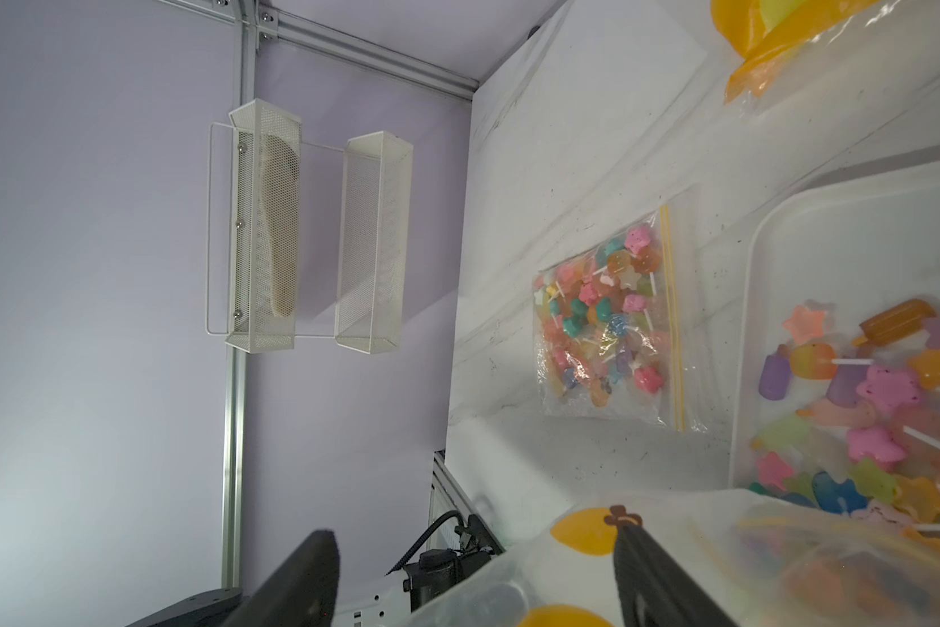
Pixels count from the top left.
Moving straight along its axis, the tool tip reaches the level of the white tray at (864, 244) after 6.0 in.
Moving straight along its axis, the tool tip reaches the level of the ziploc bag at (619, 343) after 10.3 in.
The planar move that aligns the end effector with the white tray is 8.8 in right and 1.3 in up.
With respect to the gripper tips, the lateral displacement of the ziploc bag at (619, 343) is 5.6 in right.
